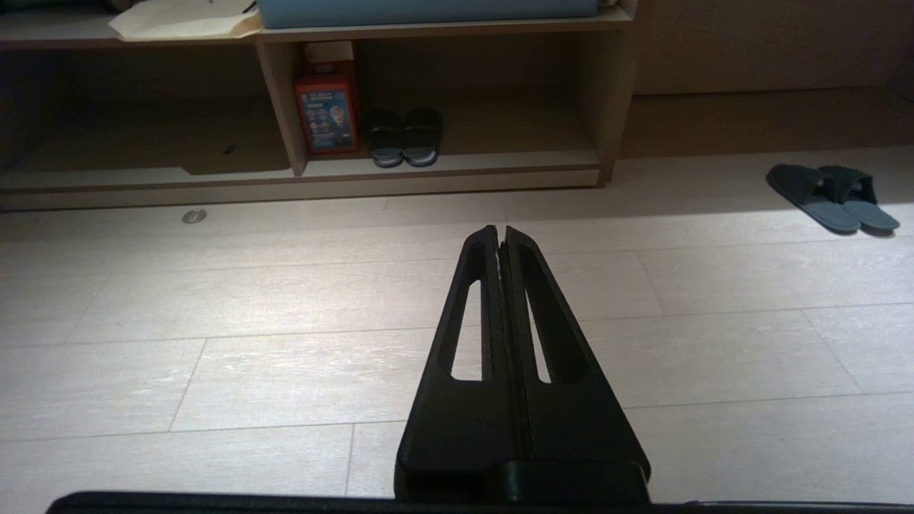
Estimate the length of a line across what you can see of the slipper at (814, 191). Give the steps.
True size ≈ 25.5 cm
Edges: (778, 165), (860, 226)
Size in pixels = √((860 - 778)² + (226 - 165)²) = 102 px
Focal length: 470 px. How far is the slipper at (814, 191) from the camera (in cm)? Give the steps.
Distance from the camera = focal length · true size / size in pixels = 470 · 25.5 / 102 = 117.5 cm
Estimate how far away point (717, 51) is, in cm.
155.1
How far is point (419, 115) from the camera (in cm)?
135.4
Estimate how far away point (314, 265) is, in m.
1.069
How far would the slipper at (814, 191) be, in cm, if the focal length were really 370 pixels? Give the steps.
Distance from the camera = focal length · true size / size in pixels = 370 · 25.5 / 102 = 92.5 cm
